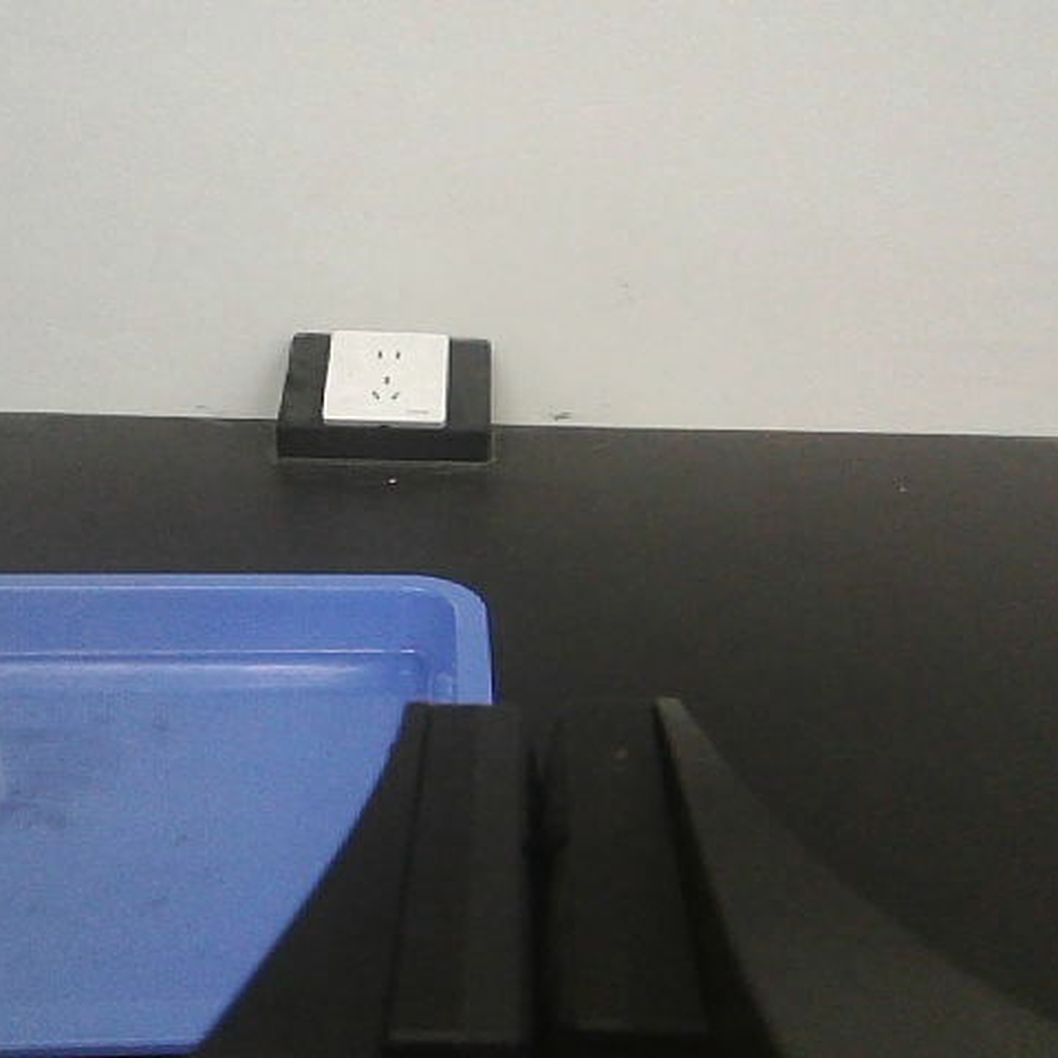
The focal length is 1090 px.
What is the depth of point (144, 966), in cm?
33.8
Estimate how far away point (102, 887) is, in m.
0.368
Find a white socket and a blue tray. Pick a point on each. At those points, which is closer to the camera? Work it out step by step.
White socket: pixel (389, 380), depth: about 78.1 cm
Blue tray: pixel (186, 596), depth: about 49.9 cm
Comparison: 49.9 < 78.1
Answer: blue tray
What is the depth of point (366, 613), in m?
0.508
